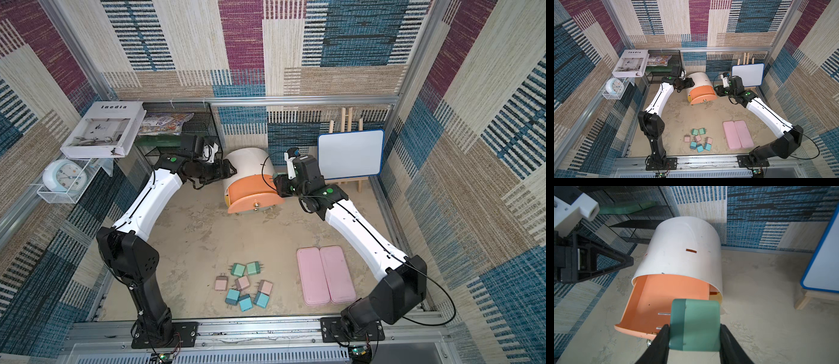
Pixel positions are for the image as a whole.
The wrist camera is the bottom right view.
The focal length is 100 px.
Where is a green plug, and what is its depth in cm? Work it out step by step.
Pixel: (698, 324)
Endpoints: (669, 324), (720, 325)
Size in pixels = √((720 - 669)² + (325 - 324)²) = 51 px
Real size ≈ 4.0 cm
Distance = focal length · real size / size in pixels = 100 · 4.0 / 51 = 7.8 cm
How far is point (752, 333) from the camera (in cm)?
31.2
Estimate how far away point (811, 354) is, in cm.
26.0
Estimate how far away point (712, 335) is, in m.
0.078
